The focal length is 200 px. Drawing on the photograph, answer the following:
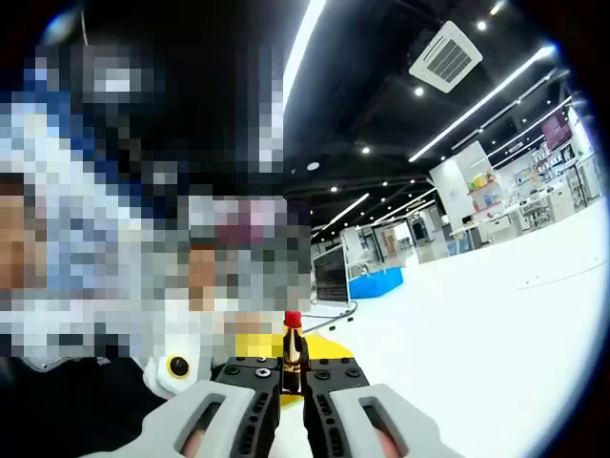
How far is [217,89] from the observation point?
1.56 meters

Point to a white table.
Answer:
(495, 324)
